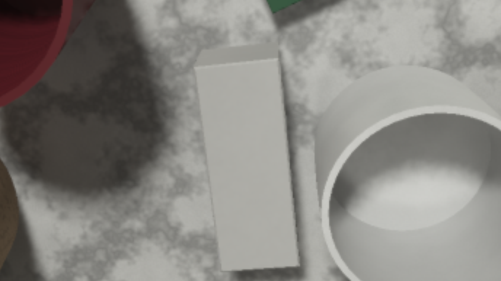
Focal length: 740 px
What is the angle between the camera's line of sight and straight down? 18°.
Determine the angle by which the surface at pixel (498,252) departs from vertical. 0°.
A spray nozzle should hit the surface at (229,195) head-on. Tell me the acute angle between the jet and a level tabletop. 90°.
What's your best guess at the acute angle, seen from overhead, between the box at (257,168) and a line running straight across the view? 84°.
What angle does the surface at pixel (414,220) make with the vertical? 89°.
